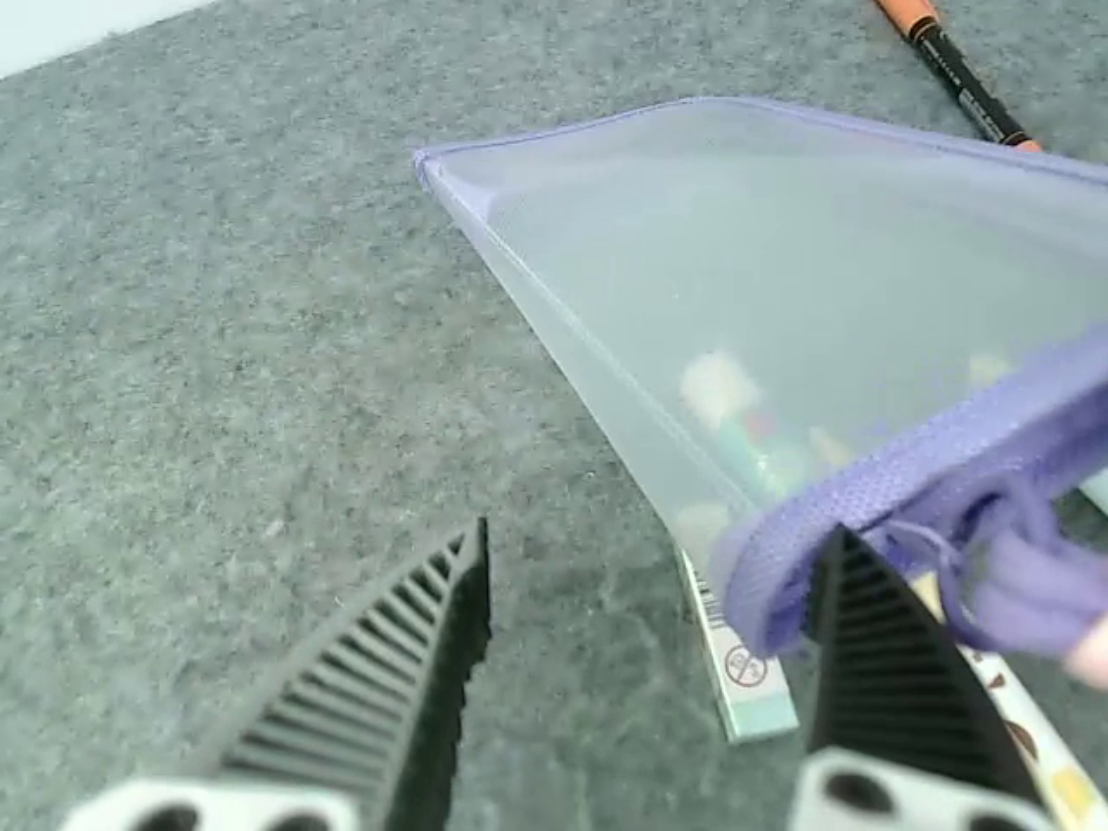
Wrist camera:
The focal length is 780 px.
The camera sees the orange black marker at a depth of 314 millimeters.
